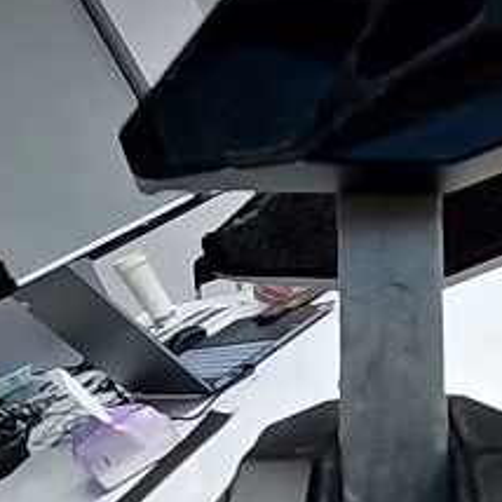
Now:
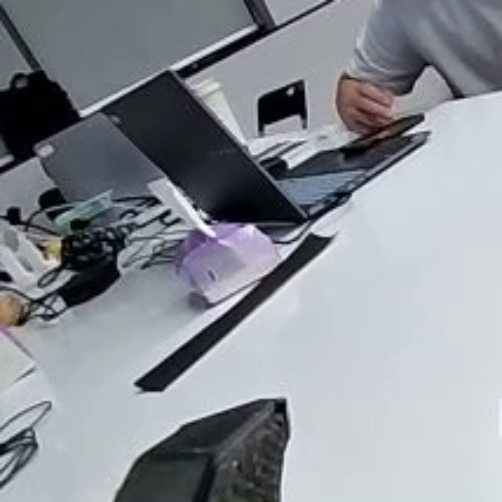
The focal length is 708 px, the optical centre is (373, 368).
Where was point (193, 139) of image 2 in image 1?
[99, 322]
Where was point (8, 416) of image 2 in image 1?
out of view
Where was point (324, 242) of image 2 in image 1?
[225, 418]
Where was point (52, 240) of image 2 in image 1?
out of view
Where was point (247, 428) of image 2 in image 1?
on the gripper
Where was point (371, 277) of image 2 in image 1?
hidden
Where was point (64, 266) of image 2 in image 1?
out of view
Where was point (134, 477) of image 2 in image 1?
on the gripper
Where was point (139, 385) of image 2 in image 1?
out of view
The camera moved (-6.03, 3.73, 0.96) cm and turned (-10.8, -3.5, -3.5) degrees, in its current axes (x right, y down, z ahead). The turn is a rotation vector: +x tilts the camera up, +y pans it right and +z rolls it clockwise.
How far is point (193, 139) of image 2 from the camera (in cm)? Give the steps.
Match in image 1: (99, 322)
Lens distortion: small
Corrected for the turn = (99, 322) rotated by (10.8, 3.5, 3.5) degrees = (147, 171)
Parallax in x = 147 − 193 = -46 px
Pixels from centre = 147 − 373 = -226 px
Depth = (focal length × move right − pixels from centre × move ahead) ÷ parallax = (708 × (-6.03) − (-226) × 0.96) ÷ (-46) = (-4269.24 − (-216.96)) ÷ (-46) = -4052.28 ÷ (-46) = 88.1 cm
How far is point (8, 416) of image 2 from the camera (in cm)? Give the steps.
Match in image 1: out of view, so can't triangulate
Depth by eye ≈ 72.5 cm
